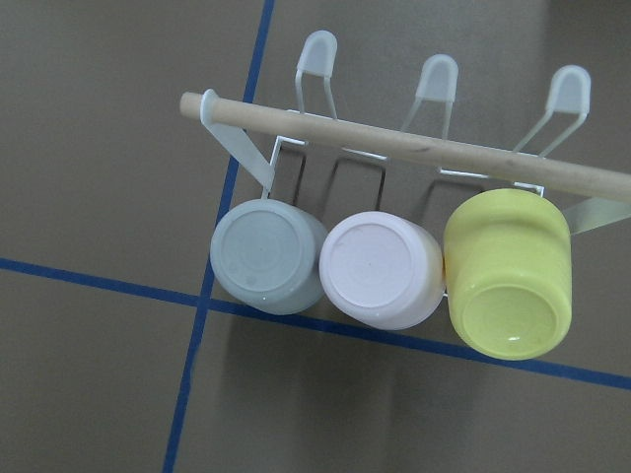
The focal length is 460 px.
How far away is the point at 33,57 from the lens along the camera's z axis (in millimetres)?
458

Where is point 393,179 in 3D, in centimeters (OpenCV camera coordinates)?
(6.7, -4.8, 39.8)

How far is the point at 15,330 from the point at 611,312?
1.707 ft

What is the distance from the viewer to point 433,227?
1.279ft

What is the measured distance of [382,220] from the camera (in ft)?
0.78

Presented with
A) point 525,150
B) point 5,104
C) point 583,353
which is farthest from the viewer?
point 5,104

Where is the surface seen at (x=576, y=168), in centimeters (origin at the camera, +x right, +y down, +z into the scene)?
(12.2, -3.1, 21.5)

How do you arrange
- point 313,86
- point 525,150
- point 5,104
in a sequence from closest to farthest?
point 525,150 → point 313,86 → point 5,104

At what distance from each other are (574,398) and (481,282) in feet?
0.69

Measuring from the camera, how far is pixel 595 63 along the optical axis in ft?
1.29

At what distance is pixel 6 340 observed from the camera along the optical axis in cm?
42.1

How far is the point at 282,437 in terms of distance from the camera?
0.38 meters

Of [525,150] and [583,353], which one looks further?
[525,150]

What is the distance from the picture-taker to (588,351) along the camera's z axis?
1.194ft

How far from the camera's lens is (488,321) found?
0.751 ft

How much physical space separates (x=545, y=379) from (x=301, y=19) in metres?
0.38

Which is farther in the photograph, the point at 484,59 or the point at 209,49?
the point at 209,49

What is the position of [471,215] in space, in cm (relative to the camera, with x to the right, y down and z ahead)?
(9.2, -1.2, 27.0)

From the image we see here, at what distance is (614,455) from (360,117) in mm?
342

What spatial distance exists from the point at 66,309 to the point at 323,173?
0.27 metres

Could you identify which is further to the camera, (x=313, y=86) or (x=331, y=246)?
(x=313, y=86)

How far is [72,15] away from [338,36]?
27.3cm

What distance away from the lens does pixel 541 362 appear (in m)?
0.37
